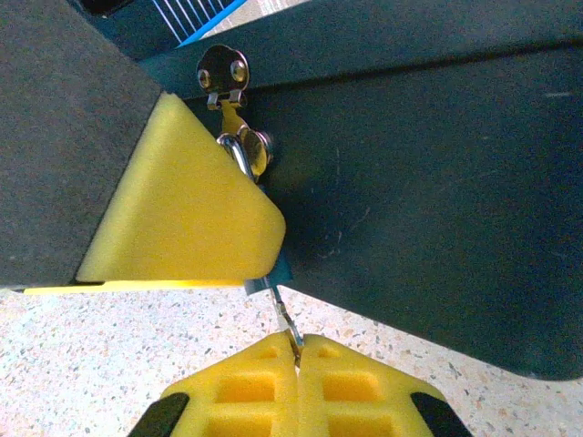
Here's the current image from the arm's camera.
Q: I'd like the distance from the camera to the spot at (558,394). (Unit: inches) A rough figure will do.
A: Around 5 in.
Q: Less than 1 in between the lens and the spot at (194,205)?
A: Nope.
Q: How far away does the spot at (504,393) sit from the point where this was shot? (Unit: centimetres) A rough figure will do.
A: Around 14 cm.
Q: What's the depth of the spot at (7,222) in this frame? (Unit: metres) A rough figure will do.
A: Around 0.05 m.
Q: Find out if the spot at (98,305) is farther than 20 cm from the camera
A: Yep.
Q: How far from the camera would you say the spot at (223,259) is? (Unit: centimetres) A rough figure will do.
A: Around 7 cm.
